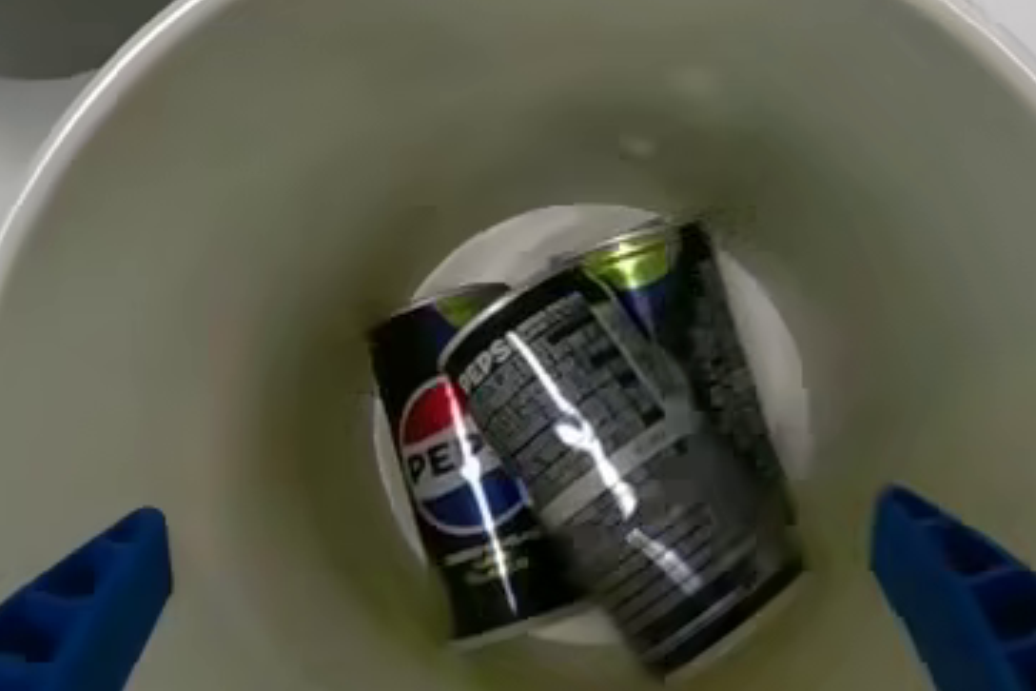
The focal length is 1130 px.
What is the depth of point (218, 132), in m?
0.223
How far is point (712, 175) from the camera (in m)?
0.325
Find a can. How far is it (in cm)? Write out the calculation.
Location: (483, 538)
Opposite edges: (432, 298), (510, 631)
Size in pixels = √((510 - 432)² + (631 - 298)²) = 342 px
Physical size ≈ 10.0 cm
Depth = focal length × physical size / size in pixels = 1130 × 10.0 / 342 = 33.0 cm
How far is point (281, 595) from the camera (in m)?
0.276
